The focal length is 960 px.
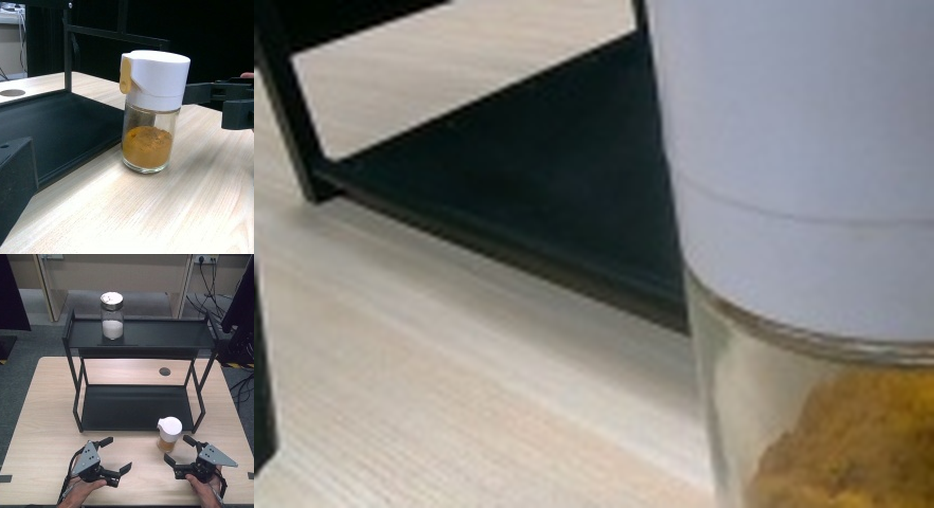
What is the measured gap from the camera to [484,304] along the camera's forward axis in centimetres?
30.2

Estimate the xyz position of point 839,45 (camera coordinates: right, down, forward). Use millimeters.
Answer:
(25, -21, 95)

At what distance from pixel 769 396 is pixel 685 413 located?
0.12m

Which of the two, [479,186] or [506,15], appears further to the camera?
[506,15]

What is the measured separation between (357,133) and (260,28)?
0.332 ft

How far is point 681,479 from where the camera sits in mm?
219

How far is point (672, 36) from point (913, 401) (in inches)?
2.06

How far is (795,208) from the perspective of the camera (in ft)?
0.35

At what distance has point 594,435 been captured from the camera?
0.24 metres

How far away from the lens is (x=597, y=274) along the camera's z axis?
0.29m

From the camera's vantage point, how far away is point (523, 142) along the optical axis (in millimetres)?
385

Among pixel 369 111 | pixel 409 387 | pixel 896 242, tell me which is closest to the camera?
pixel 896 242

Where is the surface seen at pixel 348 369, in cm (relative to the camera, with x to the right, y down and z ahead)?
(-7.1, 3.3, 28.1)

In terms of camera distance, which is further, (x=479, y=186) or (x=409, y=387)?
(x=479, y=186)

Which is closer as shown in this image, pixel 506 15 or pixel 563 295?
pixel 563 295

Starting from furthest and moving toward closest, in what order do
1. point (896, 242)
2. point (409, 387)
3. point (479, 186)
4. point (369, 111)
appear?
1. point (369, 111)
2. point (479, 186)
3. point (409, 387)
4. point (896, 242)

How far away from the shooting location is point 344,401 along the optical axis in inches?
10.54

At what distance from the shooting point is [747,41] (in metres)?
0.10

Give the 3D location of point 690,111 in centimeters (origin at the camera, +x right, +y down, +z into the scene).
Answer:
(1.2, -1.7, 11.2)

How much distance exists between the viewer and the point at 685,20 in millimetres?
106

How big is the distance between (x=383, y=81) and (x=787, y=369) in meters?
0.45

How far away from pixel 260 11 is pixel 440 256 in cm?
12.1
